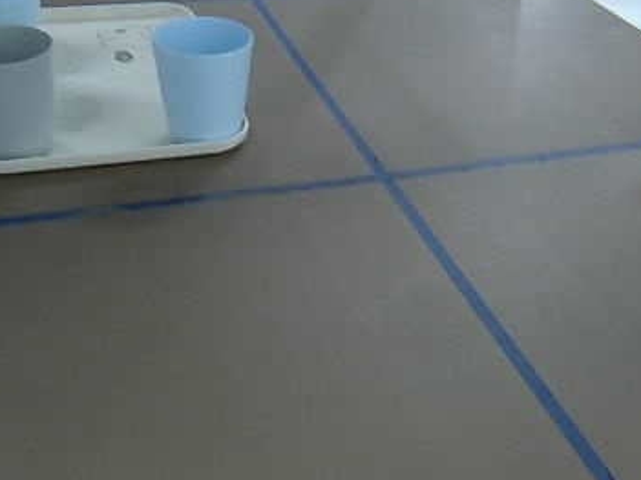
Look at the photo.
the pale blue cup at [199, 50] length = 9.8 cm
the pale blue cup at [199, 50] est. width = 6.7 cm
